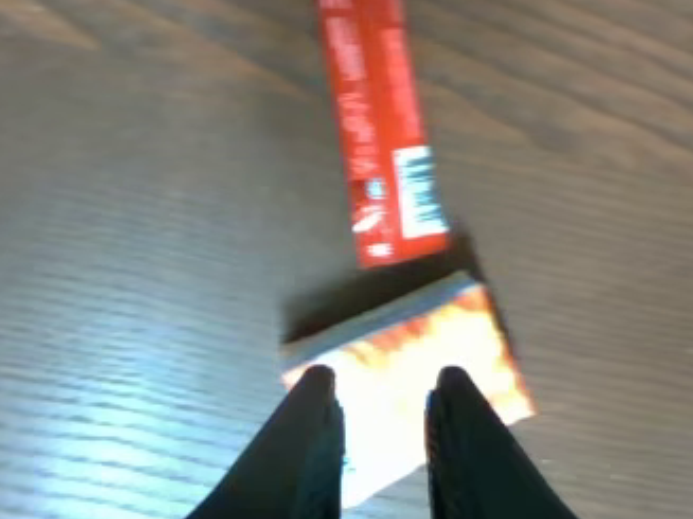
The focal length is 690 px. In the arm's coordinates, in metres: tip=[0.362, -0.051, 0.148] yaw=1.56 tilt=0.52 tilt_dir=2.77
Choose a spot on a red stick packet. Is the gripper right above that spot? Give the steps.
Red stick packet: pixel (399, 223)
Spot straight below the gripper: (288, 266)
Error right in the picture ≈ 0.039 m
Error up in the picture ≈ 0.016 m
Picture right, in the arm's axes = (cos(yaw), sin(yaw)) = (cos(1.56), sin(1.56)) = (0.011, 1.000)
Picture up, in the arm's axes = (-sin(yaw), cos(yaw)) = (-1.000, 0.011)
Move = error right × picture right + error up × picture up = 0.039 × (0.011, 1.000) + 0.016 × (-1.000, 0.011) = (-0.016, 0.039) m
New position = tip + move = (0.362, -0.051) + (-0.016, 0.039) = (0.346, -0.012) m
Length of the move = √((-0.016)² + 0.039²) = 0.042 m
Lined up (within 0.02 m)? 0.042 ≥ 0.02, so no
